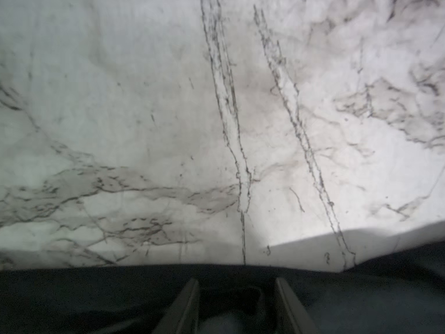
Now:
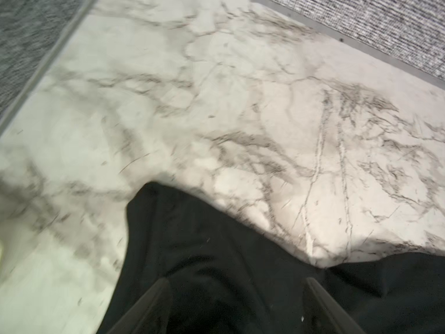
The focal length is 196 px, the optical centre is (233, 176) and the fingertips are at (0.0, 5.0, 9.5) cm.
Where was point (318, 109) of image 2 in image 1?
[183, 2]
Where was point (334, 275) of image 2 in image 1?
out of view
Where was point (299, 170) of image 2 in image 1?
[202, 201]
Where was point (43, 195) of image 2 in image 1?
out of view
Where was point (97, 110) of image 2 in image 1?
out of view
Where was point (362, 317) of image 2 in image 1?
out of view
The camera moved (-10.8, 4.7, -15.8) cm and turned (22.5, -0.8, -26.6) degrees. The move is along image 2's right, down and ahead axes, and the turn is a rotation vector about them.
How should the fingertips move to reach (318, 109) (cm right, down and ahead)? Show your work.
Match in image 1: (183, 2)
Lens distortion: small
Without the rotation = (183, 2) rotated by (-22.5, 0.8, 26.6) degrees = (246, 104)
Disparity in x = 246 - 318 = -72 px
Pixels from centre = 246 - 233 = 13 px
Depth = (focal length · move right - pixels from centre · move ahead) / disparity = (196 · (-10.8) - 13 · (-15.8)) / (-72) = (-2116.8 - (-205.4)) / (-72) = -1911.4 / (-72) = 26.5 cm
Right of the camera ≈ 11.4 cm
Down from the camera ≈ -8.4 cm
From the fingertips = (right, down, depth) - fingertips = (11.4, -8.4, 26.5) - (0.0, 5.0, 9.5) = (11.4, -13.4, 17.0) cm
If I closed now, would that point be between the fingertips? no
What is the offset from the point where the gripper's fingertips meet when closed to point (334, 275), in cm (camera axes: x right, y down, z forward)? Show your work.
Match in image 1: out of view, so can't triangulate
Depth by eye ≈ 21.3 cm
Right of the camera ≈ 10.9 cm
Down from the camera ≈ 10.1 cm
From the fingertips = (right, down, depth) - fingertips = (10.9, 10.1, 21.3) - (0.0, 5.0, 9.5) = (10.9, 5.1, 11.8) cm
If I closed now, would that point be between the fingertips? no
